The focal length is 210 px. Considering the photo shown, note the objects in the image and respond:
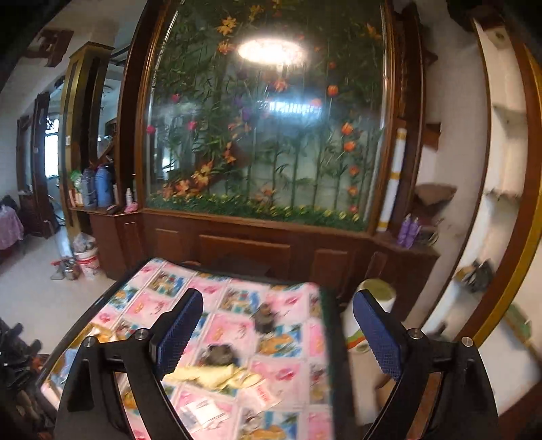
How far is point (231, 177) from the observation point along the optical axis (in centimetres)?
139.4

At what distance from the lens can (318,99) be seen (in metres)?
1.13

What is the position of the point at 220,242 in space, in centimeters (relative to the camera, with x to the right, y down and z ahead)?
(-40.6, 7.0, 148.3)

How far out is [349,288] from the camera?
1581 mm

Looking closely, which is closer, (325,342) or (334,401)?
(334,401)

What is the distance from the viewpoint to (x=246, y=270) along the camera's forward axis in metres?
1.40

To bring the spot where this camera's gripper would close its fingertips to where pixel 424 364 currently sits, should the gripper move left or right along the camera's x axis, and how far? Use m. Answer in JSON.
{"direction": "right", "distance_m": 0.055}

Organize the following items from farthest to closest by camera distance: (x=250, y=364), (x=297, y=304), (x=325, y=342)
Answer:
(x=297, y=304) → (x=325, y=342) → (x=250, y=364)

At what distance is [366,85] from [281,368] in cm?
159.7

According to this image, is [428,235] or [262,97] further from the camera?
[428,235]

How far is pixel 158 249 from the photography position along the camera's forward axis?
5.202 feet

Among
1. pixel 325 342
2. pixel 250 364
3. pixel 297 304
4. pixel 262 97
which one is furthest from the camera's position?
pixel 262 97

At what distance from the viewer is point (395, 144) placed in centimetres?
117.8

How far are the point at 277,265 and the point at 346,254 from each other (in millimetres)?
514

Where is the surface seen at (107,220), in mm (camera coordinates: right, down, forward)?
(-1419, -105, 1325)

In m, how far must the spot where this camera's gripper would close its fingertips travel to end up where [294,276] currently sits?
1.47

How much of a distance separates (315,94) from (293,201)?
0.77 m

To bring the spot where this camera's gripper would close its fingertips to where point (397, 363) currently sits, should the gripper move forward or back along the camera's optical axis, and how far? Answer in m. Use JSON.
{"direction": "back", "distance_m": 0.068}

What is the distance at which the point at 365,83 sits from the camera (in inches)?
41.33

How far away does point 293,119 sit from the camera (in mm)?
1203

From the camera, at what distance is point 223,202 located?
1.48 metres

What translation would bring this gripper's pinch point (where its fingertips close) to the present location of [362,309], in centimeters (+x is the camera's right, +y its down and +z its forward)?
(4.6, 0.5, -2.8)

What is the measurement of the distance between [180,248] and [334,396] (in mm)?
1511

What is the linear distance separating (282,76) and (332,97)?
35.1 centimetres

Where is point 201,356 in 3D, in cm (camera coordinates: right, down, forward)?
(-20.3, 33.4, 46.5)

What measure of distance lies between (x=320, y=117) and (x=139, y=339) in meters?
1.42
